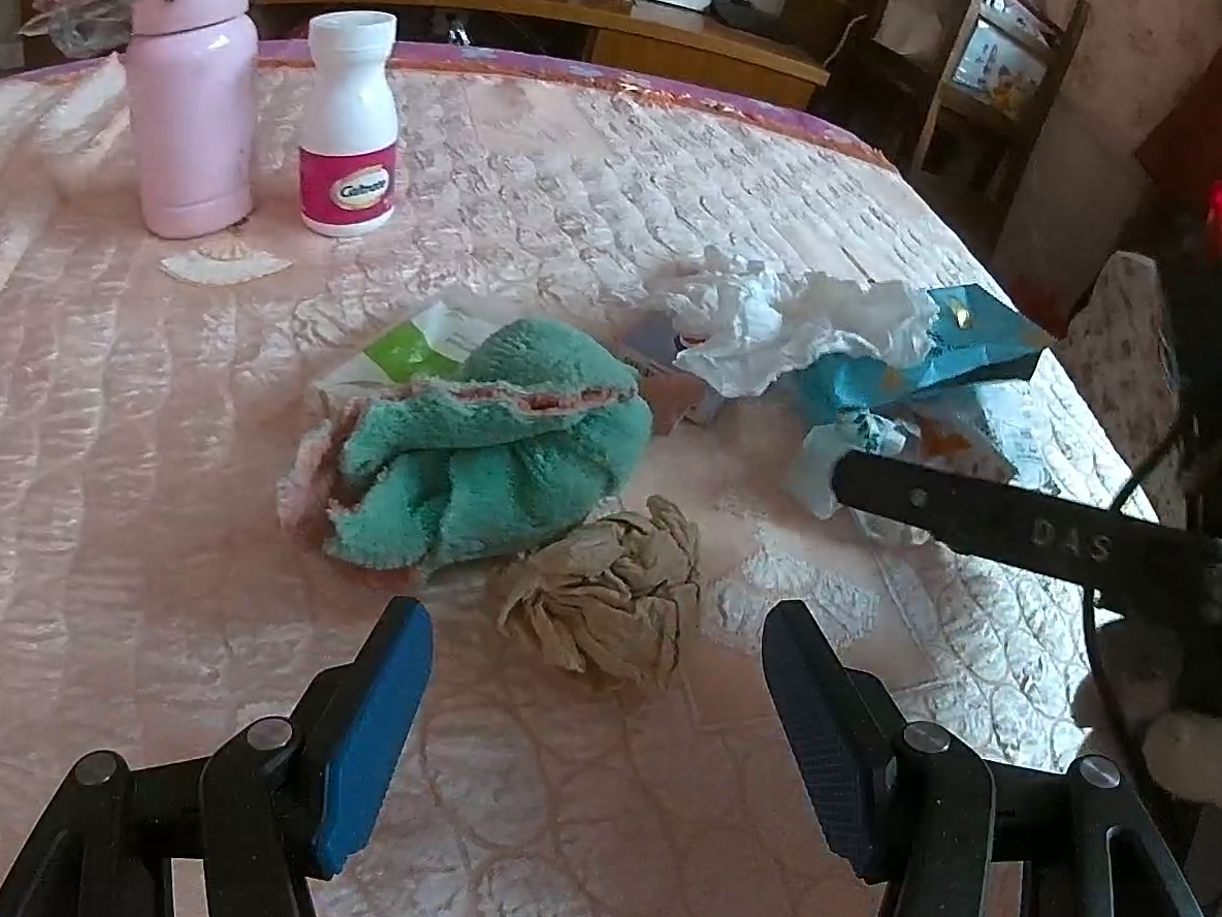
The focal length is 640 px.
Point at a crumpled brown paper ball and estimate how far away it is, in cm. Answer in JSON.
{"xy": [605, 601], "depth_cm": 14.5}
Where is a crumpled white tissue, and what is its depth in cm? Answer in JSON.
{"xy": [768, 322], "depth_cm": 22.8}
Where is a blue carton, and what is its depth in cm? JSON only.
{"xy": [937, 353], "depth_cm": 23.7}
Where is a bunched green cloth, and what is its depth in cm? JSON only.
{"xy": [493, 443], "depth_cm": 16.5}
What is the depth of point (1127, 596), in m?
0.110
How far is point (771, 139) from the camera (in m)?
0.536
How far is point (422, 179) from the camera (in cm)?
33.8
